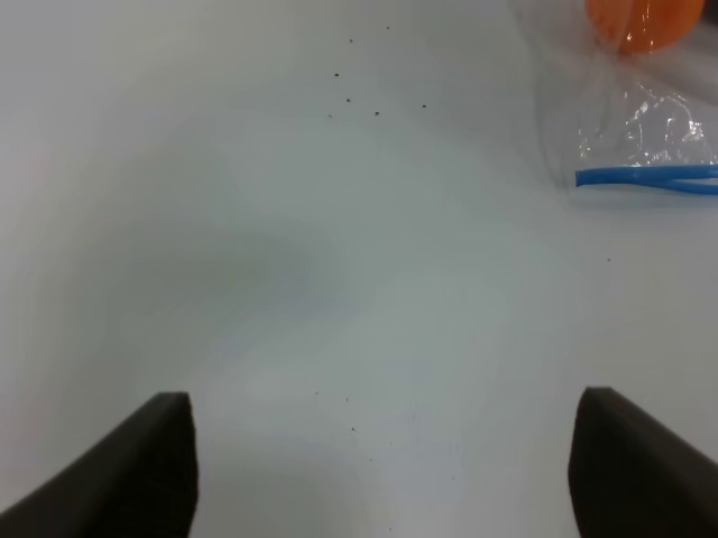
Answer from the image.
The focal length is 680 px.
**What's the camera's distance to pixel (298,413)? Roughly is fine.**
The estimated depth of pixel (298,413) from the camera is 0.25 meters.

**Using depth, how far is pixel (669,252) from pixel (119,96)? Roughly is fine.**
Straight-line distance, pixel (669,252) to pixel (119,96): 0.23 meters.

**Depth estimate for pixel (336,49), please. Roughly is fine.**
The depth of pixel (336,49) is 0.29 meters.

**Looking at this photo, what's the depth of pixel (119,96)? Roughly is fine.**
Pixel (119,96) appears at a camera distance of 0.28 meters.

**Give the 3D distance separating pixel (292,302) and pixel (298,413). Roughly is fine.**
The 3D distance between pixel (292,302) and pixel (298,413) comes to 0.04 meters.

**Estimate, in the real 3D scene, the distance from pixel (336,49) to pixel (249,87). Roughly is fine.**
Pixel (249,87) lies at a distance from pixel (336,49) of about 0.04 meters.

